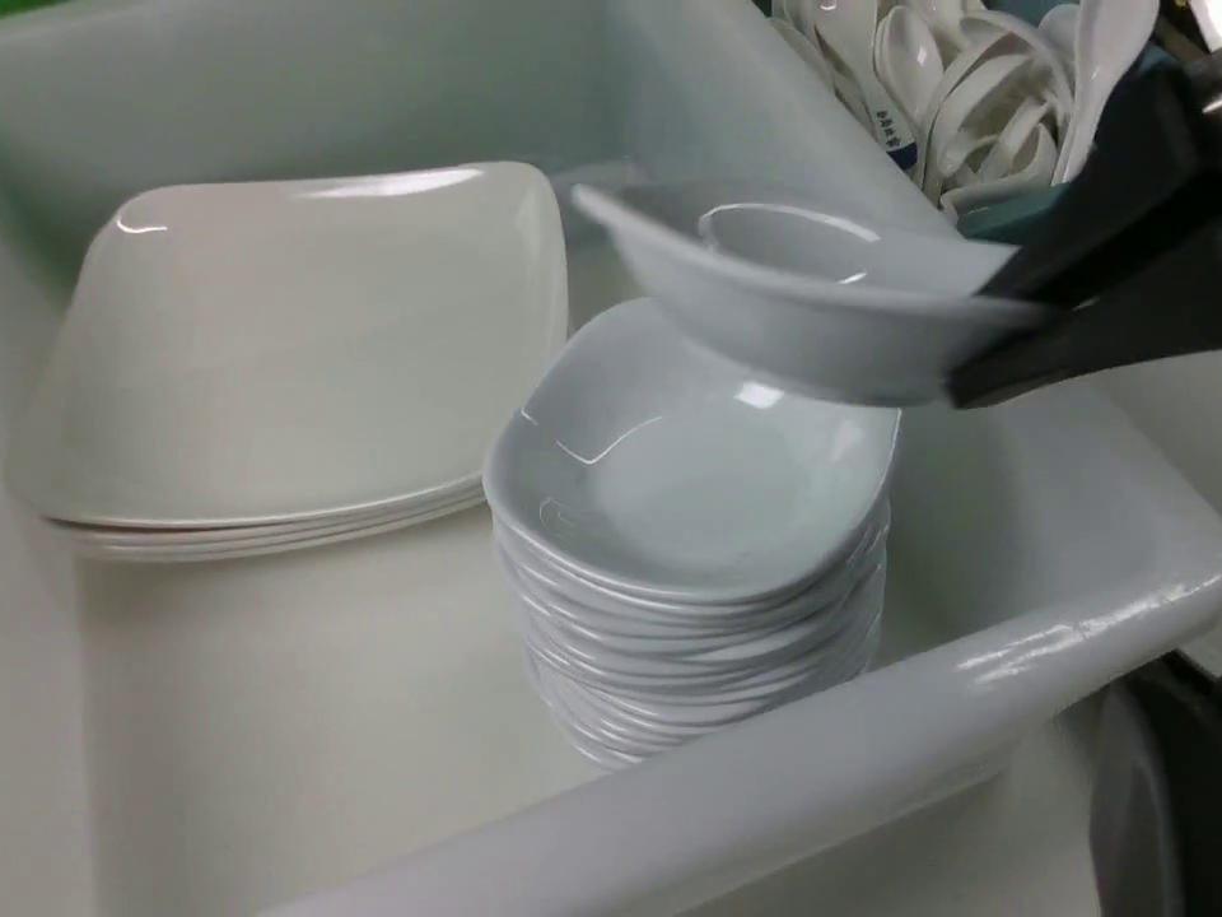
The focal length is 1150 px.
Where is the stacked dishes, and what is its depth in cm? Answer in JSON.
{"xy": [693, 510], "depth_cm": 37.3}
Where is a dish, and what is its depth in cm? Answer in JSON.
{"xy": [808, 288], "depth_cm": 23.0}
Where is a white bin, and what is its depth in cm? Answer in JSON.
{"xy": [1073, 613], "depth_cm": 32.9}
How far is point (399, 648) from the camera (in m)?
0.49
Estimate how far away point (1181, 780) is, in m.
0.10
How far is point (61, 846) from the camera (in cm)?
43.1
